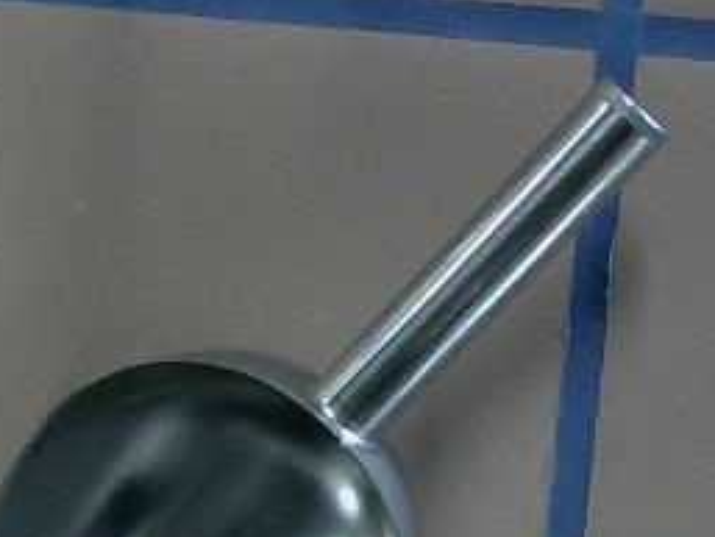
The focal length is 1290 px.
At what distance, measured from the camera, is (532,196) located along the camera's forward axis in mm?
267

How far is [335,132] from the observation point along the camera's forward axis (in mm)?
327

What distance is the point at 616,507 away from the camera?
31.8 centimetres

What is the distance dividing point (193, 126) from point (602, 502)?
0.14m

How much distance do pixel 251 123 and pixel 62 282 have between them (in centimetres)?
6.5

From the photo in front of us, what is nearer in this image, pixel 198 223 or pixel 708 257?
pixel 708 257

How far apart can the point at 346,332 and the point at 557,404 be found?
57mm

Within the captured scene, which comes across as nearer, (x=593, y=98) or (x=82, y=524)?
(x=593, y=98)

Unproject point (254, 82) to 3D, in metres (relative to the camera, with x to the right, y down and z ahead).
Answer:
(-0.026, -0.047, 0.330)

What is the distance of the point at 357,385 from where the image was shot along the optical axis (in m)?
0.28

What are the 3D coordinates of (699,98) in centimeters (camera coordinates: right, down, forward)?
(8.4, -4.2, 31.1)

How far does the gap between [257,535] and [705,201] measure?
5.30 inches

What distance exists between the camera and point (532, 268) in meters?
0.27

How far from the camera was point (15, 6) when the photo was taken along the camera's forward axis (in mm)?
340

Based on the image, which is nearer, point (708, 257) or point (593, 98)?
point (593, 98)

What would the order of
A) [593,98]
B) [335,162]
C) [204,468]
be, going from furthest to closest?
[335,162] > [204,468] > [593,98]

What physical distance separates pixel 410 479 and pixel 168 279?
0.08m

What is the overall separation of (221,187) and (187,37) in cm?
3.9

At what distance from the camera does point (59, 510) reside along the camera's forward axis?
30.8 centimetres

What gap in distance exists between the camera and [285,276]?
0.33 meters

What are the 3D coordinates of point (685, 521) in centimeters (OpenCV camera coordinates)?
(8.2, 6.3, 31.5)

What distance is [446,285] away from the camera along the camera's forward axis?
0.899ft

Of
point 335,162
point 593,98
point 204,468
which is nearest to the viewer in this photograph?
point 593,98
